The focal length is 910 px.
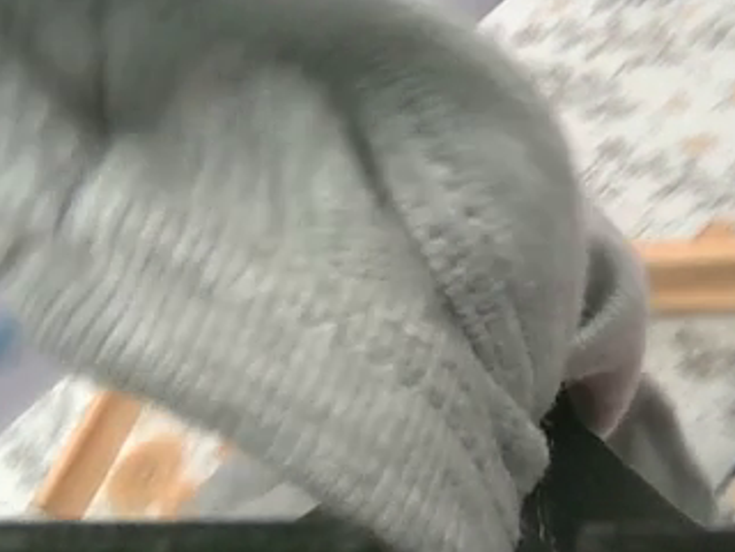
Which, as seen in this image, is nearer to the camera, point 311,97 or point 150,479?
point 311,97

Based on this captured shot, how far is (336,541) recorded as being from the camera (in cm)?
3.6

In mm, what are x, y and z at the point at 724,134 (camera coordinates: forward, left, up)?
(463, -192, 76)

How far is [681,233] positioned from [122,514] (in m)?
0.316

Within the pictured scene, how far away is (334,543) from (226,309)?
4.3 centimetres

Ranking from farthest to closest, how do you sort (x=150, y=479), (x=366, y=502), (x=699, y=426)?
(x=150, y=479)
(x=699, y=426)
(x=366, y=502)

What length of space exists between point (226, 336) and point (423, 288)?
18 mm

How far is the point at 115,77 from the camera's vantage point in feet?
0.287

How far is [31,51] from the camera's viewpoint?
8.6cm

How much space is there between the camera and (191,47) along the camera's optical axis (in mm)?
87

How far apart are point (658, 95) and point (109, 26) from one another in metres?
0.470

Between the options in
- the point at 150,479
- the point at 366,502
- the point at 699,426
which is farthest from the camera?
the point at 150,479

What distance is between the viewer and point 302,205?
83 mm

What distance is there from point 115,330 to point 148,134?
19 millimetres

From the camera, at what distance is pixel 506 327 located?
0.088 meters

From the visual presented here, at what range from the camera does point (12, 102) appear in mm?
85

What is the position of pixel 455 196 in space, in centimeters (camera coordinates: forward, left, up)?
(8.5, -0.8, 0.7)

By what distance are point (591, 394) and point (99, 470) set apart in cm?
44.0

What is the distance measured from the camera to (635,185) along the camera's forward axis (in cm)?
46.9

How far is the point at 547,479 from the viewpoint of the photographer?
0.289 feet

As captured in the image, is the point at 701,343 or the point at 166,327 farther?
the point at 701,343

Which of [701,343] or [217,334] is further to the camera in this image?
[701,343]

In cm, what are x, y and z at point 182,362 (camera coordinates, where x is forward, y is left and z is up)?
(7.5, 1.4, -0.7)
